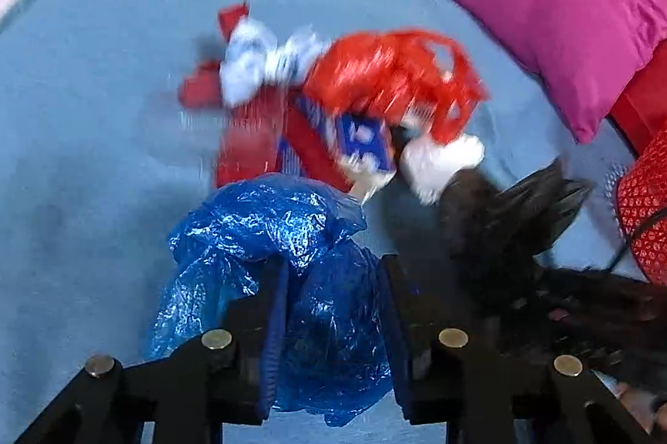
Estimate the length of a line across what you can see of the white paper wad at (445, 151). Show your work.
Physical span ≈ 5.3 cm
Edges: (408, 183), (466, 134)
Apparent span = √((466 − 408)² + (183 − 134)²) = 76 px
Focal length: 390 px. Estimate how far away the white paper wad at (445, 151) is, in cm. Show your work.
Depth = focal length × physical span / apparent span = 390 × 5.3 / 76 = 27.2 cm
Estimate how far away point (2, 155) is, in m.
0.196
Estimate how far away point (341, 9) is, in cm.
40.4
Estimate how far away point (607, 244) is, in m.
0.291
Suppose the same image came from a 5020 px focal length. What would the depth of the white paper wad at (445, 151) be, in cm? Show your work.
Depth = focal length × physical span / apparent span = 5020 × 5.3 / 76 = 350.1 cm
